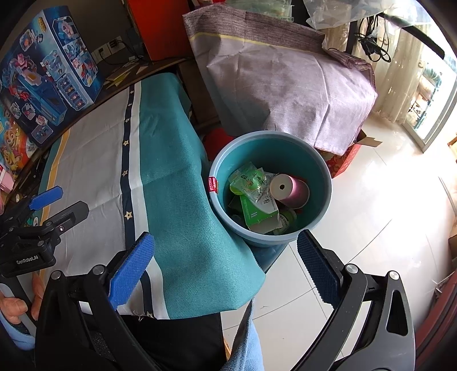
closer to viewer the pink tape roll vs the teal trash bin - The pink tape roll.
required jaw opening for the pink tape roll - 5.6 cm.
